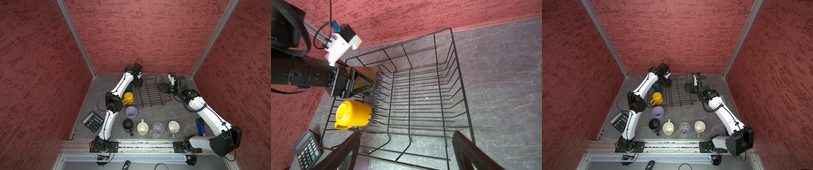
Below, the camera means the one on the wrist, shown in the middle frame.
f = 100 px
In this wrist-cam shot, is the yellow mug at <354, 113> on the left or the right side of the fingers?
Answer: Left
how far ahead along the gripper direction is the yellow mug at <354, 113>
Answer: 0.177 meters
